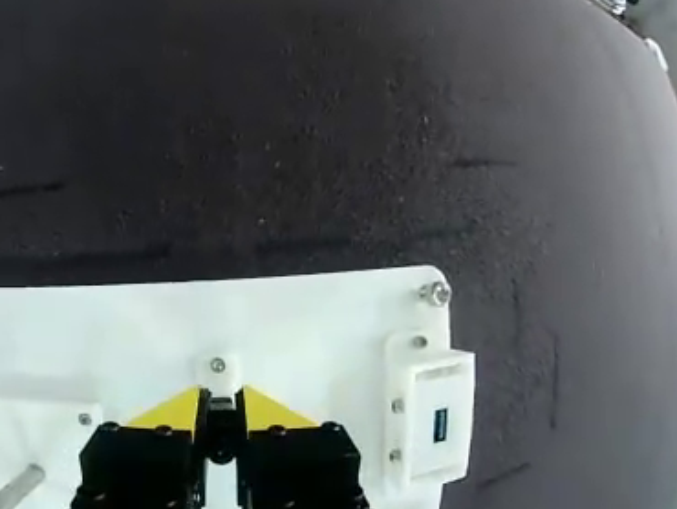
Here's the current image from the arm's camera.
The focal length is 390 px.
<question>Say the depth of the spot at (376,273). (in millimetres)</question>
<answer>Depth: 146 mm.</answer>
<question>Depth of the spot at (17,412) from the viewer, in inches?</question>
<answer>The camera is 3.8 in from the spot at (17,412).</answer>
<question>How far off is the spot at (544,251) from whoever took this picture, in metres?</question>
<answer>0.184 m, roughly.</answer>
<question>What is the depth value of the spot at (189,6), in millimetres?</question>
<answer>Depth: 147 mm.</answer>
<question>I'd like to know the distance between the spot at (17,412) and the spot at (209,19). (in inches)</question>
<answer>That's roughly 7.4 in.</answer>
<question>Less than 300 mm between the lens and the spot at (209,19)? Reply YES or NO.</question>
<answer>YES</answer>
